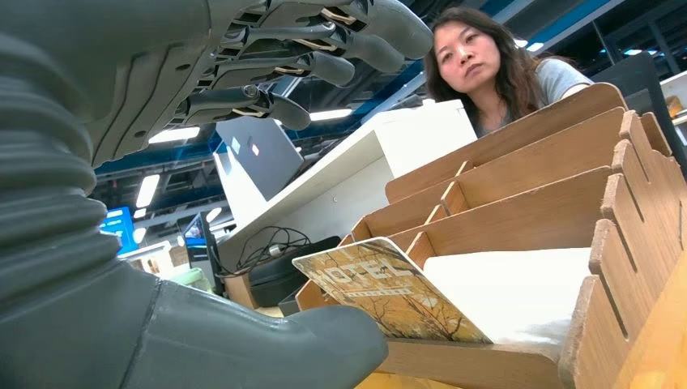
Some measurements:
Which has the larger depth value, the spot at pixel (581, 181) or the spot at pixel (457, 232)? the spot at pixel (457, 232)
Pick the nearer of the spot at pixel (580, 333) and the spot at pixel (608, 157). the spot at pixel (580, 333)
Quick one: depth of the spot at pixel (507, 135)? 20.6 centimeters
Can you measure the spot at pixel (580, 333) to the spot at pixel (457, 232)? 9.5 centimeters
